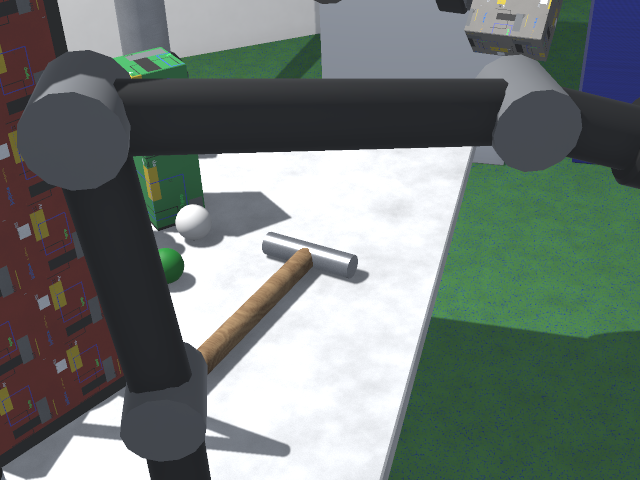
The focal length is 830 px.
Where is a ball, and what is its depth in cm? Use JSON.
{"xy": [193, 222], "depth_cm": 96.5}
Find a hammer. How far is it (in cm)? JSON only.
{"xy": [275, 289], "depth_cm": 86.4}
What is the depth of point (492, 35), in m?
1.002
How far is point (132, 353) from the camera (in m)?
0.497
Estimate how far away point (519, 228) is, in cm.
213.0
